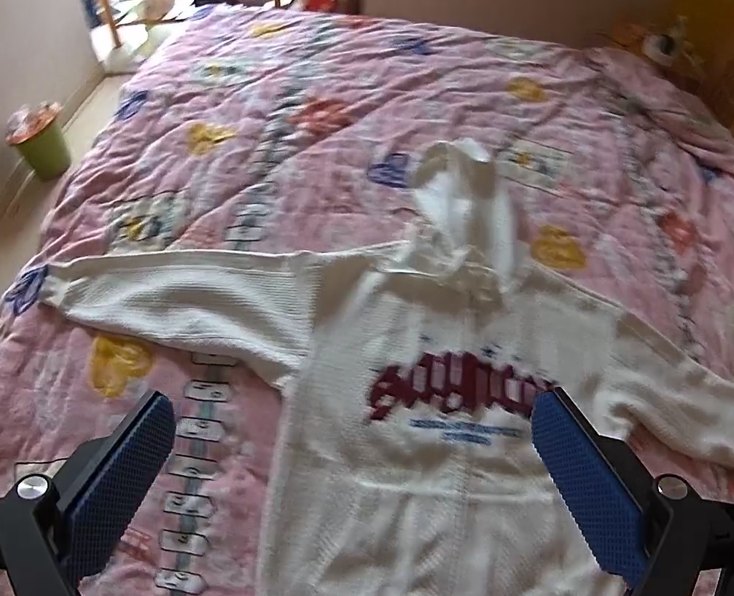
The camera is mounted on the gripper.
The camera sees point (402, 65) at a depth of 1087 millimetres.
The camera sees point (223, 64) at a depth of 1075 millimetres.
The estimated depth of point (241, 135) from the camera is 929 millimetres.
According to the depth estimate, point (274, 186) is 866 millimetres from the camera.
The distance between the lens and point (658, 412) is 655 millimetres.
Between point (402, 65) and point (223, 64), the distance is 497 millimetres.
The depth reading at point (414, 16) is 1756 millimetres.
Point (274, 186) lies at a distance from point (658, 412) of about 848 millimetres.
